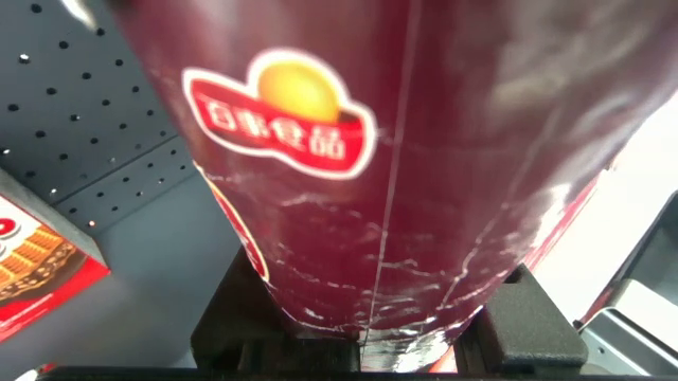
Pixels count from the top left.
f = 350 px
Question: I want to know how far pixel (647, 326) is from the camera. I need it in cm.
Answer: 35.9 centimetres

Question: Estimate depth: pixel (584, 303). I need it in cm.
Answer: 42.4 centimetres

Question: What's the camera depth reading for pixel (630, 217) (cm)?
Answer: 46.3 centimetres

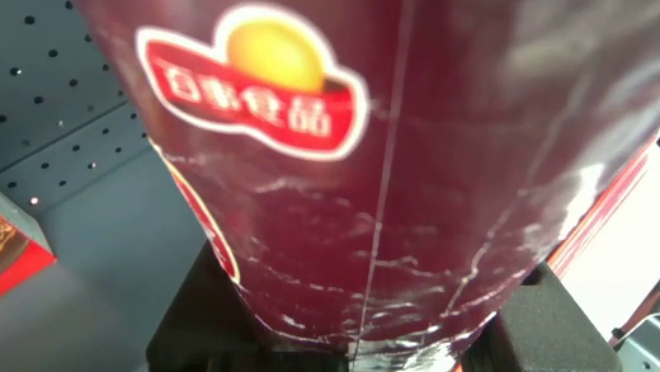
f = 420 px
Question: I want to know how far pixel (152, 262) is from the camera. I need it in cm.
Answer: 30.3 centimetres

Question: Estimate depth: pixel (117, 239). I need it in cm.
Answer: 31.1 centimetres

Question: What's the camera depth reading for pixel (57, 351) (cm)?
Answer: 26.5 centimetres

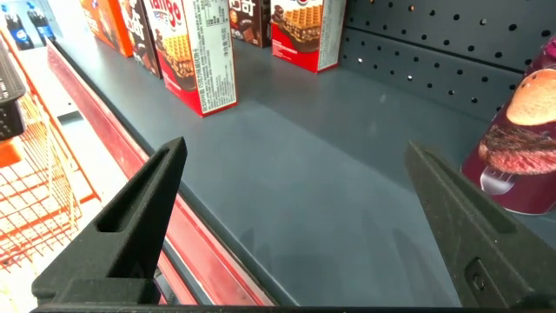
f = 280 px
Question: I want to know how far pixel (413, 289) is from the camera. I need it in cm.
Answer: 18.8 centimetres

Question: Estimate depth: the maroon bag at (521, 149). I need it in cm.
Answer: 21.8 centimetres

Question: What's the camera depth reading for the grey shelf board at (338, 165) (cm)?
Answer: 27.3 centimetres

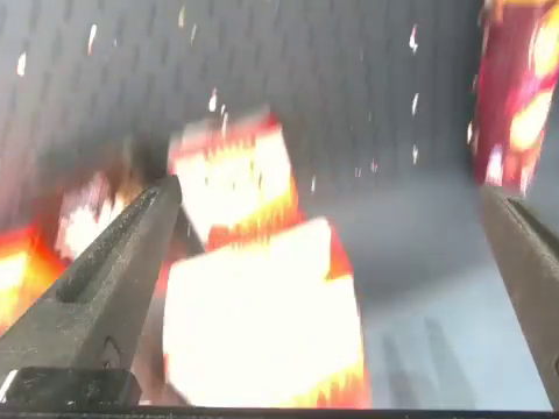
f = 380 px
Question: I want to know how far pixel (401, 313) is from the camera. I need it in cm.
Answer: 31.9 centimetres

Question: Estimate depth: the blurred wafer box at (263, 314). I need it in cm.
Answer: 19.1 centimetres

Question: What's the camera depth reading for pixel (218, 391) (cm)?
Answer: 22.2 centimetres

